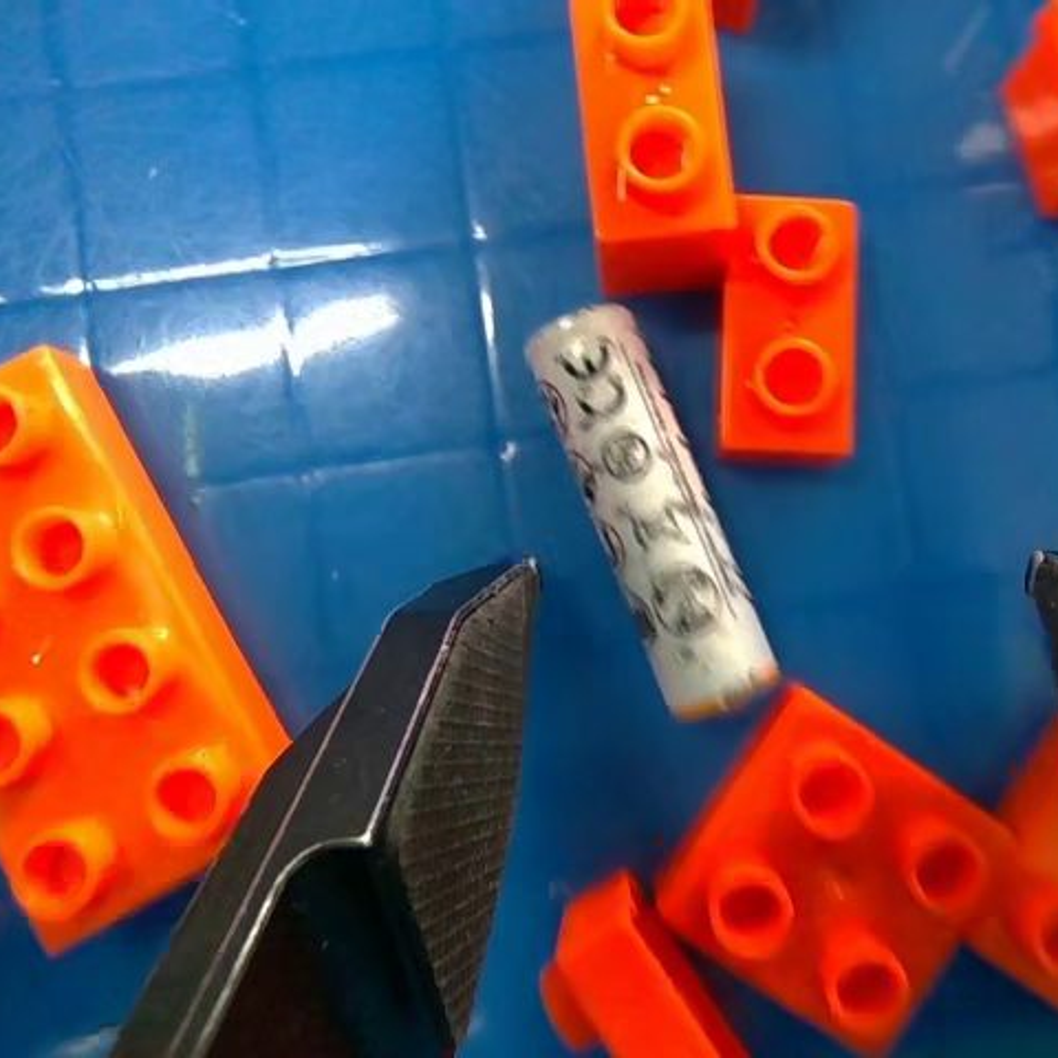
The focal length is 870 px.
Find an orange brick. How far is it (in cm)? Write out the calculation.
Position in the image: (646, 54)
Opposite edges: (585, 150), (725, 132)
Size in the image = sqrt((725 - 585)^2 + (150 - 132)^2) = 141 px
True size ≈ 1.6 cm
Distance = focal length * true size / size in the image = 870 * 1.6 / 141 = 9.9 cm
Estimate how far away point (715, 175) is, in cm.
9.8
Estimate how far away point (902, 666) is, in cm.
11.2
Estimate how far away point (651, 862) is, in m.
0.111
